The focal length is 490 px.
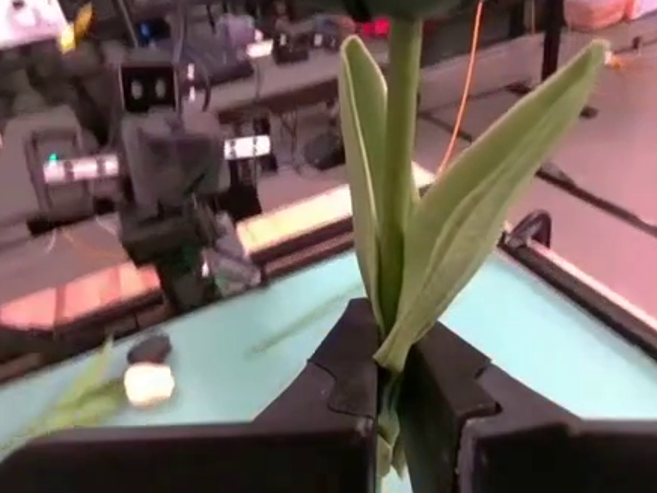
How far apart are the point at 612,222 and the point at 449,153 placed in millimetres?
975

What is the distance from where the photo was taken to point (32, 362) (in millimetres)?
550

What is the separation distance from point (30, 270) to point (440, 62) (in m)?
3.022

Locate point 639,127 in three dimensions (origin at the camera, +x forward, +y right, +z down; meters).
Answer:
(2.566, 1.697, -0.649)

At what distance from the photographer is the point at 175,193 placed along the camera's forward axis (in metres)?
0.345

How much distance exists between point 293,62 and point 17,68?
2.481 meters

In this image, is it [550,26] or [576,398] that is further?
[550,26]

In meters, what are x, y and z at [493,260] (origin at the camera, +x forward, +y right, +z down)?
(0.586, 0.201, 0.016)

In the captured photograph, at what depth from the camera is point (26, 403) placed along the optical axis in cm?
50.8

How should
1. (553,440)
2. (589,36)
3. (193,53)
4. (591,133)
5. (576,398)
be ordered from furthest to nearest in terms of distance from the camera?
(589,36), (591,133), (193,53), (576,398), (553,440)

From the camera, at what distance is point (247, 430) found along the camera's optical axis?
0.036 m

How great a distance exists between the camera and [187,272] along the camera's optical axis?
1.847 feet

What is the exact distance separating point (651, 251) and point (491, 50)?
276.8 cm

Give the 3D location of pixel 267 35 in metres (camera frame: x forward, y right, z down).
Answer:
(1.120, -0.139, -0.486)

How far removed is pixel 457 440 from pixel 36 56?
3.282m

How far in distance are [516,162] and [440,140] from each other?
2878 mm

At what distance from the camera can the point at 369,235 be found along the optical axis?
0.091 metres

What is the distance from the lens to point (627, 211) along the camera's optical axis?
78.28 inches

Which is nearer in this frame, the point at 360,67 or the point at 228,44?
the point at 360,67

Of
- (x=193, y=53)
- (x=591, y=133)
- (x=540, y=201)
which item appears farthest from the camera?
(x=591, y=133)

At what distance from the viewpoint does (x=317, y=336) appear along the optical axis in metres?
0.526

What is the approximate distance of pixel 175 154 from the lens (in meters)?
0.323
